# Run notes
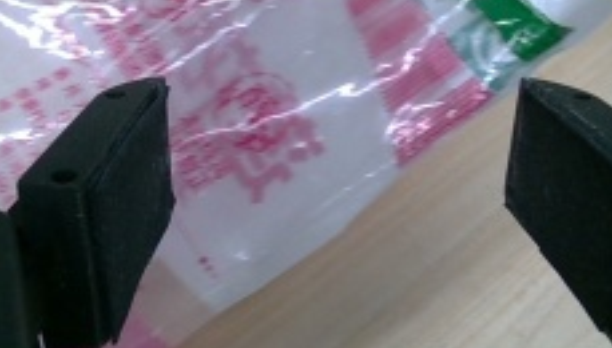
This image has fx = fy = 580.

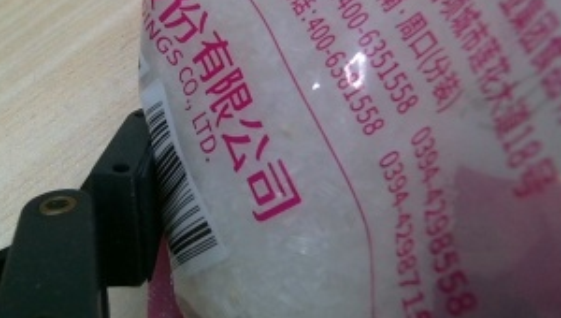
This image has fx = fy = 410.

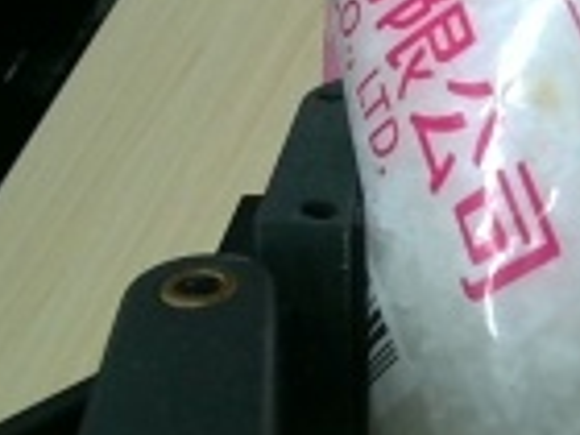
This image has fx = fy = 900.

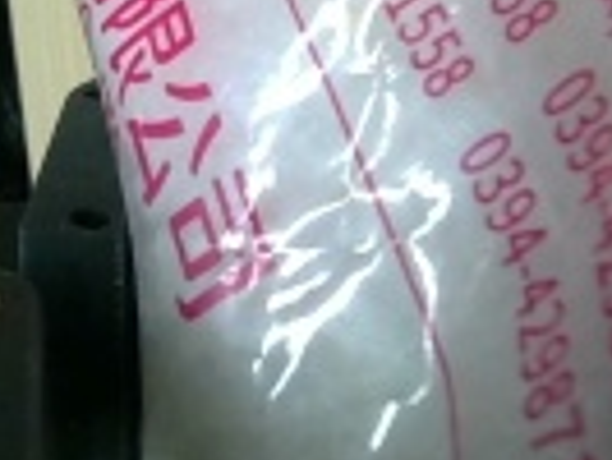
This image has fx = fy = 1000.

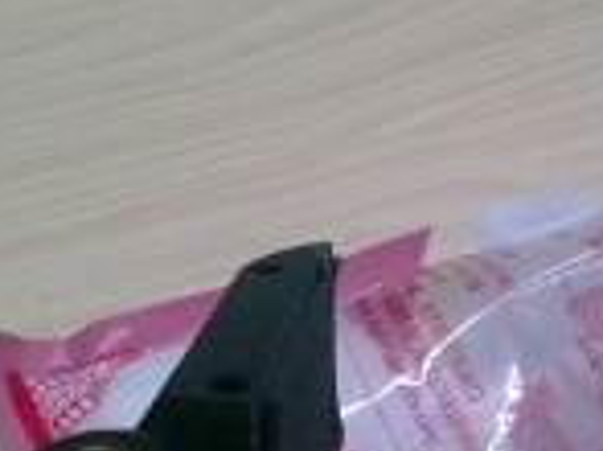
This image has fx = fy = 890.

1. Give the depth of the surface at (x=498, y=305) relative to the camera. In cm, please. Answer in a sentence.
From where the picture was taken, the surface at (x=498, y=305) is about 16.5 cm away.
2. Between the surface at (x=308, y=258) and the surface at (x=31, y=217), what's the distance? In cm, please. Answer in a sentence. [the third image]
Taking depth into account, the surface at (x=308, y=258) and the surface at (x=31, y=217) are 41.6 cm apart.
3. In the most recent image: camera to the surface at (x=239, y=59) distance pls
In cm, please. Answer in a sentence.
The camera is separated from the surface at (x=239, y=59) by 29.7 cm.
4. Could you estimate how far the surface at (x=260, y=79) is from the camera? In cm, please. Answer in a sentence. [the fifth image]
The distance between the lens and the surface at (x=260, y=79) is 29.1 cm.
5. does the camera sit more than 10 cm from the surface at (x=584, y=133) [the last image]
Yep.
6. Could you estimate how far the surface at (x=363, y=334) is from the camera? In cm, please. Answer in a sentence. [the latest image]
In camera coordinates, the surface at (x=363, y=334) has a depth of 16.6 cm.
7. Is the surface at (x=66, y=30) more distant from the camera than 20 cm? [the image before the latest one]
Yep.
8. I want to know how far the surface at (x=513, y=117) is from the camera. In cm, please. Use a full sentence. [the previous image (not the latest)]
The camera's distance to the surface at (x=513, y=117) comes out to 6.2 cm.
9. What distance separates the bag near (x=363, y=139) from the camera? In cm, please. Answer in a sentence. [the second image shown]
The distance between the lens and the bag near (x=363, y=139) is 5.9 cm.
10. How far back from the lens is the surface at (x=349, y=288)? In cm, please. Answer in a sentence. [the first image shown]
The estimated depth of the surface at (x=349, y=288) from the camera is 18.1 cm.
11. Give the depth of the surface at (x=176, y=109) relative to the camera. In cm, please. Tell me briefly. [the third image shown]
The depth of the surface at (x=176, y=109) is 40.7 cm.
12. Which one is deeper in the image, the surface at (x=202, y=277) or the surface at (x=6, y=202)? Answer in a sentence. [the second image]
Between the surface at (x=6, y=202) and the surface at (x=202, y=277), the object deeper in the scene is the surface at (x=6, y=202).
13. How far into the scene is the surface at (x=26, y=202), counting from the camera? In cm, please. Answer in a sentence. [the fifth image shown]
The surface at (x=26, y=202) lies at roughly 25.5 cm from the camera.
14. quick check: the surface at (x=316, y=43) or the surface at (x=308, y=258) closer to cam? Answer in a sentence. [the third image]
Between the surface at (x=316, y=43) and the surface at (x=308, y=258), the lens is nearest to the surface at (x=308, y=258).
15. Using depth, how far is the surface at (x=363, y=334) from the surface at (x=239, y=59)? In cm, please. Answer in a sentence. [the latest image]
The surface at (x=239, y=59) lies at a distance from the surface at (x=363, y=334) of about 15.2 cm.
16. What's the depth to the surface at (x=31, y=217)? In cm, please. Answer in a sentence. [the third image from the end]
The estimated depth of the surface at (x=31, y=217) from the camera is 47.0 cm.
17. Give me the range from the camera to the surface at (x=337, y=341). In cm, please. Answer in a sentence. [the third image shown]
The z-distance from the camera to the surface at (x=337, y=341) is 7.3 cm.
